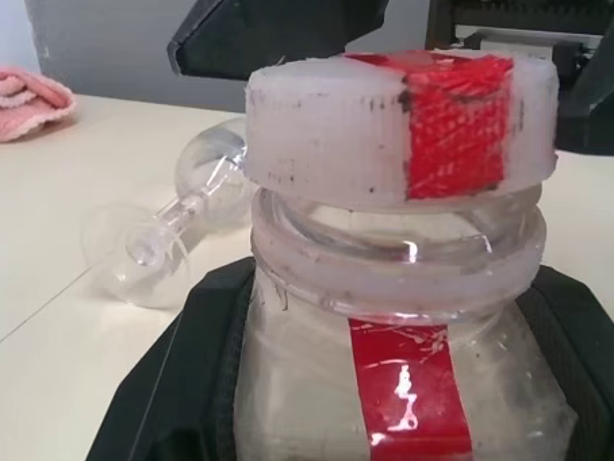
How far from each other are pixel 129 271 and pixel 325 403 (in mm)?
281

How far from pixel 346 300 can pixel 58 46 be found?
0.870 metres

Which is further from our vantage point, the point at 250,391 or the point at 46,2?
the point at 46,2

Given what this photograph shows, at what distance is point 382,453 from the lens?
0.058 m

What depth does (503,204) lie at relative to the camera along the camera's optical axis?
0.061 meters

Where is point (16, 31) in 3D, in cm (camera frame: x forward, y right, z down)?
(76.0, -40.7, -28.0)

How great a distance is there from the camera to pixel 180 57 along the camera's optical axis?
100 mm

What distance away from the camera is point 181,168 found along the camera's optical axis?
0.369 meters

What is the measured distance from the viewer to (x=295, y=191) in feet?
0.204

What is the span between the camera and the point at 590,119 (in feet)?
0.225

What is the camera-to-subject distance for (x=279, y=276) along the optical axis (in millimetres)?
69

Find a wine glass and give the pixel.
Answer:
[175,215]

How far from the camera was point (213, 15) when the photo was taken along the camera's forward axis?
101 millimetres

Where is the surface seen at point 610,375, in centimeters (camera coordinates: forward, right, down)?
(6.0, 3.5, 1.7)

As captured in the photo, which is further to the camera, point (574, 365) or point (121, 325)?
point (121, 325)

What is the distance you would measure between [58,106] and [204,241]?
1.141ft

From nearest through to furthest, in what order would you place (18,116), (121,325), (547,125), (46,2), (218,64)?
(547,125), (218,64), (121,325), (18,116), (46,2)
